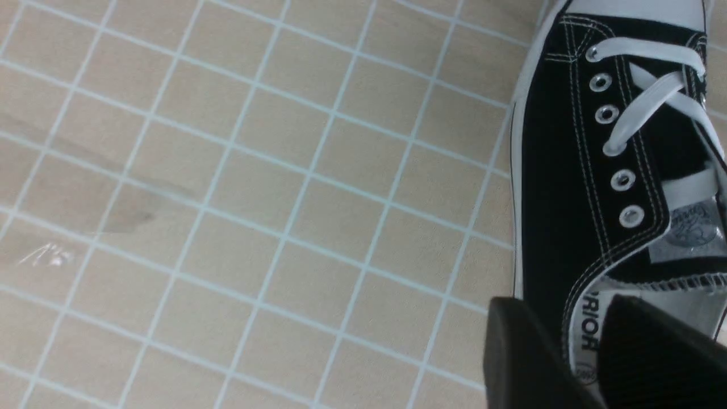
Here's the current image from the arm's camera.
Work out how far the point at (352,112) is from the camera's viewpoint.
That's 31 centimeters.
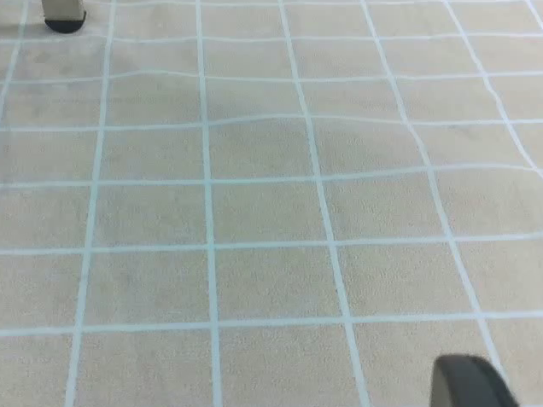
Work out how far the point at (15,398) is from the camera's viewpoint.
That's 25 centimeters.
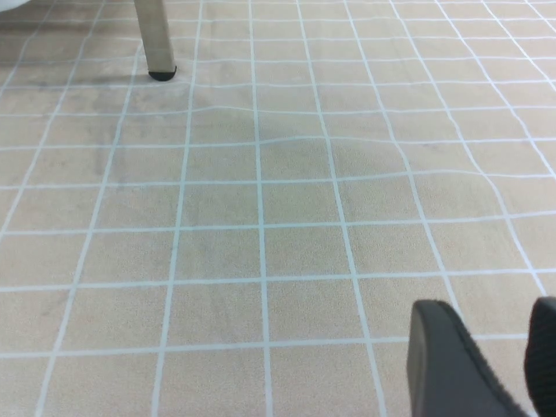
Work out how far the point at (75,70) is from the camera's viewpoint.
That's 44 centimeters.
